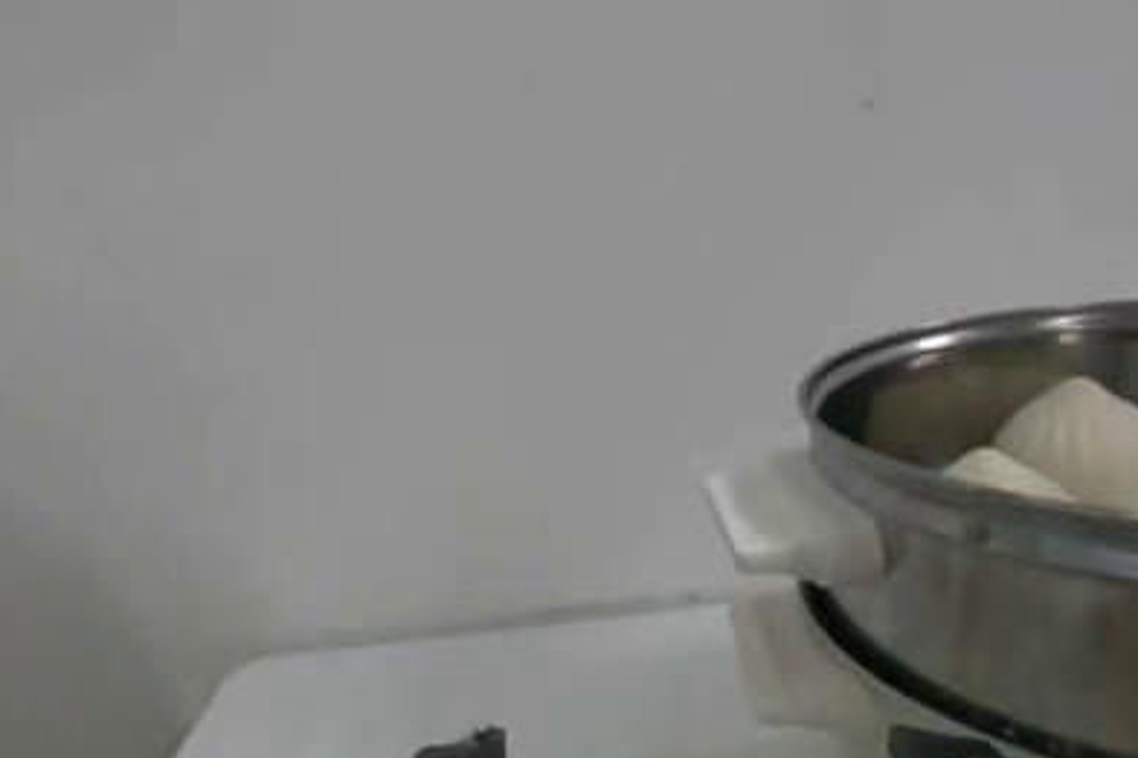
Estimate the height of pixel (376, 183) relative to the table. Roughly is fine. About 301mm
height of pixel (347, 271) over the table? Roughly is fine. About 252mm
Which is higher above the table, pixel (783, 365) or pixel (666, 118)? Pixel (666, 118)
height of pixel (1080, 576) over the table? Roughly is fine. About 204mm
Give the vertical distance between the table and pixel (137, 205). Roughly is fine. About 303mm
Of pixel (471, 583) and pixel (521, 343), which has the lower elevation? Pixel (471, 583)
